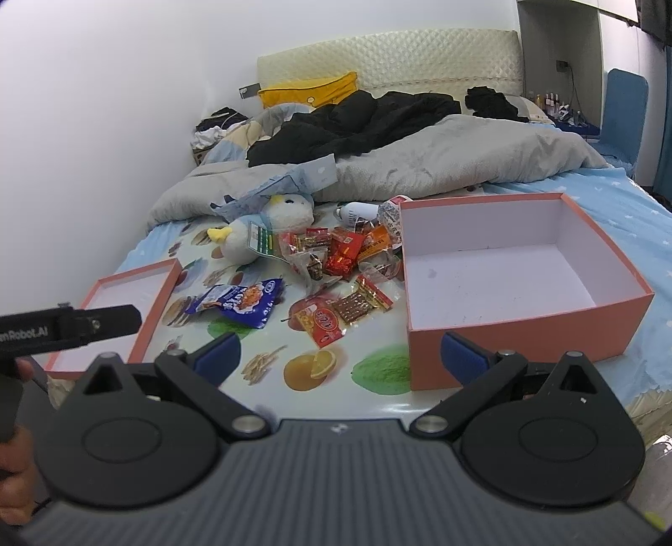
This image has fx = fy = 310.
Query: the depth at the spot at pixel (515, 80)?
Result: Its depth is about 63.9 inches.
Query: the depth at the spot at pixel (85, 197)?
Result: Its depth is about 39.8 inches.
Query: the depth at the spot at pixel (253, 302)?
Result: Its depth is about 21.3 inches.
